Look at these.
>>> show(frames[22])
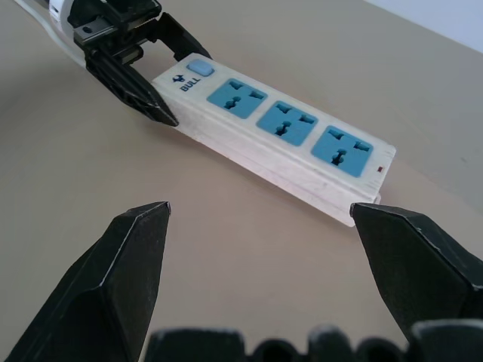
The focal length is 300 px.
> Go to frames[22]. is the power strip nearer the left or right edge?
Right
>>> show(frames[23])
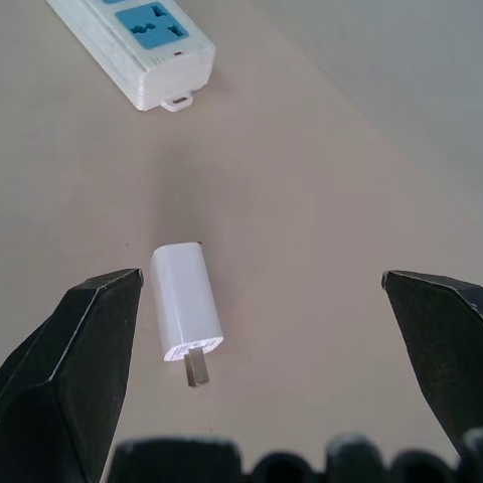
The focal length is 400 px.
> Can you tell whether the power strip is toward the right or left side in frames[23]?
Left
